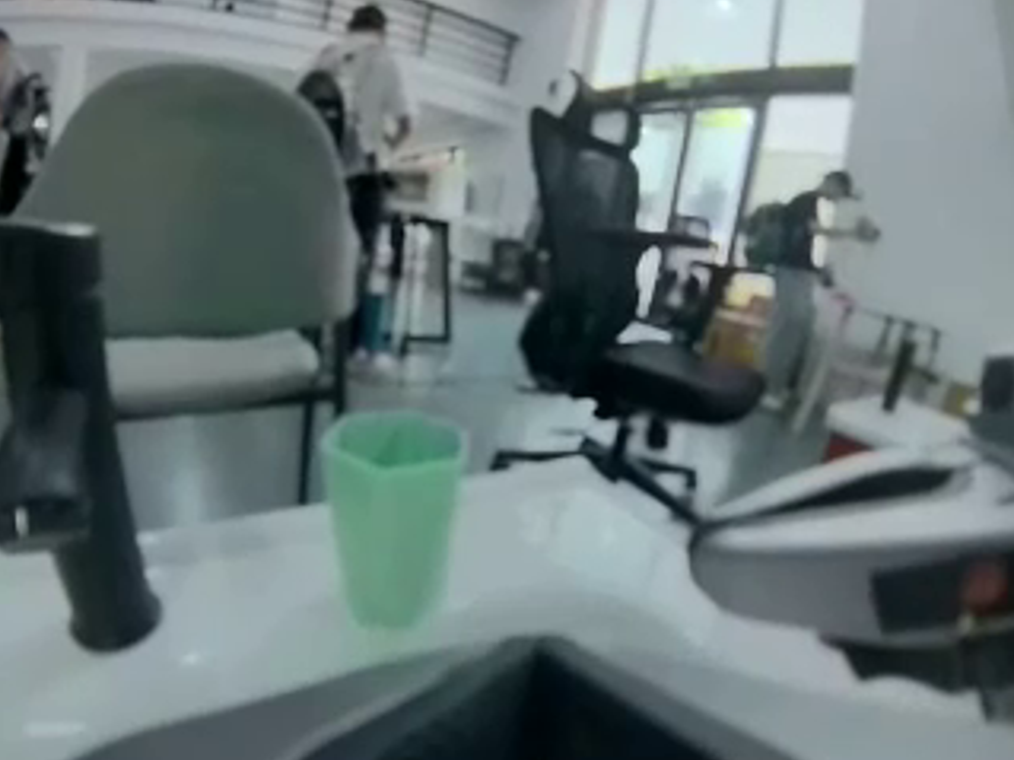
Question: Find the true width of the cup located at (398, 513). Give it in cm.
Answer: 5.4 centimetres

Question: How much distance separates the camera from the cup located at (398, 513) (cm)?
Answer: 19.7 centimetres

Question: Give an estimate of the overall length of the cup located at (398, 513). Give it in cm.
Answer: 11.0 centimetres

